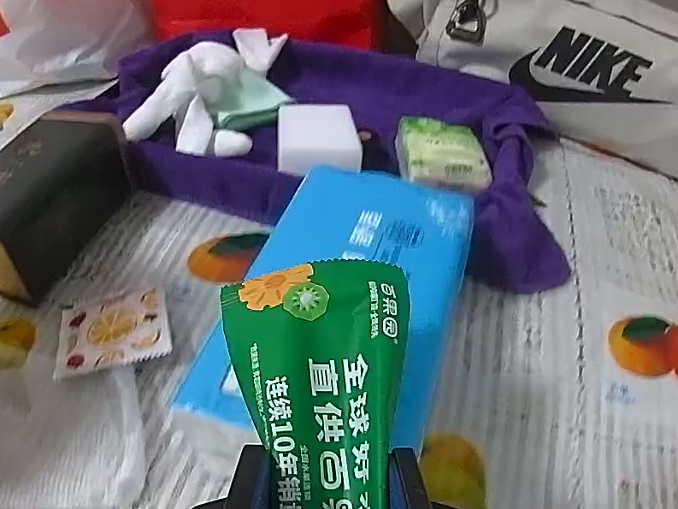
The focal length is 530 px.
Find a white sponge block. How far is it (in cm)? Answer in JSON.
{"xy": [318, 136], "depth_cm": 31.3}
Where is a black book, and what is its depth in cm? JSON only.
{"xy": [36, 204], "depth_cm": 25.9}
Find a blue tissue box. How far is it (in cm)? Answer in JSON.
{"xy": [396, 238], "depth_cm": 22.7}
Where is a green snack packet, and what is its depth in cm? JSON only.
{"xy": [327, 482], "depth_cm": 11.6}
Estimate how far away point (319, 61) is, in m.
0.434
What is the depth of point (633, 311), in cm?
28.0
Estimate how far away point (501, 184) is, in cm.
29.0
